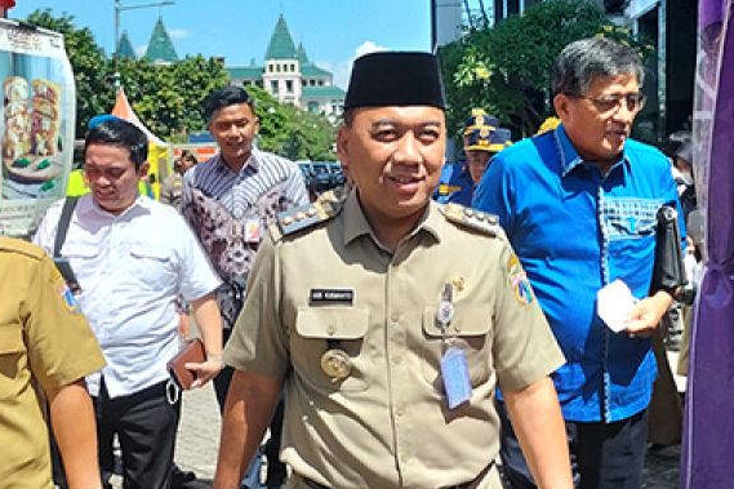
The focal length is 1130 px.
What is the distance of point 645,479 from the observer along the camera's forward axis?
268 inches

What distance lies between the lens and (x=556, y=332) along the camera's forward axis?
3.62 meters

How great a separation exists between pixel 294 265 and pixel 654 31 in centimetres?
4645

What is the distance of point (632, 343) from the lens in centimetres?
360

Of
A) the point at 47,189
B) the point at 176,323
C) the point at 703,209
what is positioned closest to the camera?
the point at 176,323

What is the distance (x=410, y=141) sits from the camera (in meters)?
2.65

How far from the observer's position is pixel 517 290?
286cm

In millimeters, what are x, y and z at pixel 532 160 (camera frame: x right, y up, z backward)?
(530, 266, -3694)

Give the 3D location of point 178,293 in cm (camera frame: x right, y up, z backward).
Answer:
(-85, -22, -509)

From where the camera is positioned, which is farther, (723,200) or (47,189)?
(47,189)

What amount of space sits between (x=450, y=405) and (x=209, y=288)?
2586 mm

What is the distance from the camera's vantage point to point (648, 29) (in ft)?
159

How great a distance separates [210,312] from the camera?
198 inches

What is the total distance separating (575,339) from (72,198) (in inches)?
96.5

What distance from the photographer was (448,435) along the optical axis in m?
2.67

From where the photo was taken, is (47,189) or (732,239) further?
(47,189)

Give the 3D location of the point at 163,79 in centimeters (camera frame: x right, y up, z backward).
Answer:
(-801, 643, -4508)

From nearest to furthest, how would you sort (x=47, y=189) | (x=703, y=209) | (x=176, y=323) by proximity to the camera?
(x=176, y=323) < (x=703, y=209) < (x=47, y=189)

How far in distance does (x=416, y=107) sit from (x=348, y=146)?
0.65 ft

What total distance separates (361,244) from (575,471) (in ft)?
4.62

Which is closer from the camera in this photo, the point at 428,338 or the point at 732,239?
the point at 428,338

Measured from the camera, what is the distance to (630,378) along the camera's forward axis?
11.8ft

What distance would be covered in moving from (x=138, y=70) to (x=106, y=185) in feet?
131
